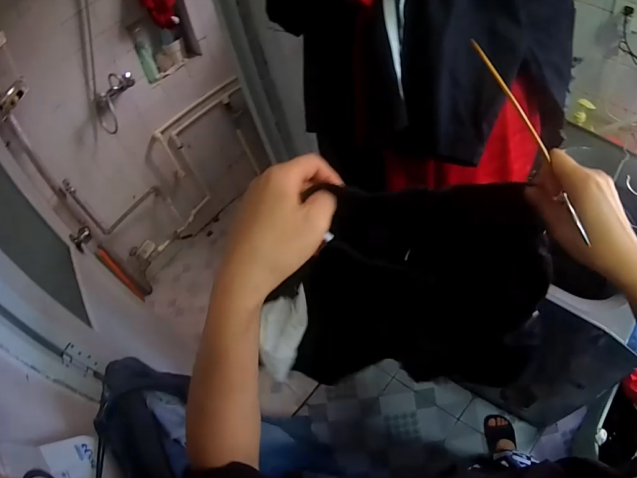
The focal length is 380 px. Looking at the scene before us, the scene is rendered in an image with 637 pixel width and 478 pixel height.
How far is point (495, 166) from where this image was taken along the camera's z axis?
0.470 meters

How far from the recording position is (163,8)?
4.525ft

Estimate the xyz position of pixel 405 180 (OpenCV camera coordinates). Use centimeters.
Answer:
(11.2, -7.6, 48.6)

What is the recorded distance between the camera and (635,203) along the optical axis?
1.996 ft

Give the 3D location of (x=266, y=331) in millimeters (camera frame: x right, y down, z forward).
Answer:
(-52, 85, 353)

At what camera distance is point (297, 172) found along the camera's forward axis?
0.942ft

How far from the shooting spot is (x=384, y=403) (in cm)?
131.7

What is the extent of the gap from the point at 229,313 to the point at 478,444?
1254 mm

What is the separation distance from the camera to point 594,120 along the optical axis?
2.859 ft

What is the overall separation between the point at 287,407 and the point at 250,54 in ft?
4.305

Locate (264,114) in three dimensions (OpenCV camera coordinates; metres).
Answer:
(-0.105, -0.217, 0.657)

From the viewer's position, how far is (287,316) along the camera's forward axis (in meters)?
0.355

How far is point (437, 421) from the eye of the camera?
1238 mm

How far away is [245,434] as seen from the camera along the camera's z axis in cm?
30.6
